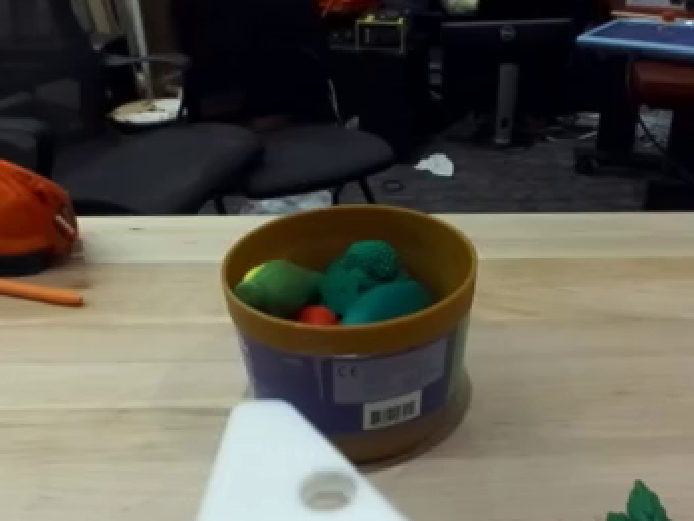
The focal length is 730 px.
1. Please determine whether point (646, 459) is closer to the camera than point (200, 334). Return a boolean.
True
2. Which is the more distant of point (471, 176) and point (493, 461)?
point (471, 176)
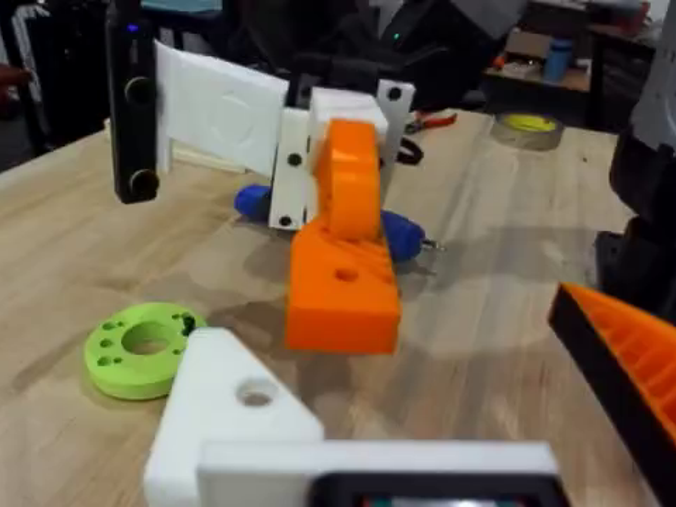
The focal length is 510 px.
3. Please determine whether point (310, 341) is closer to the camera than point (365, 140). Return a boolean.
True
4. Which is the more distant of point (134, 338) and point (544, 306)?
point (544, 306)
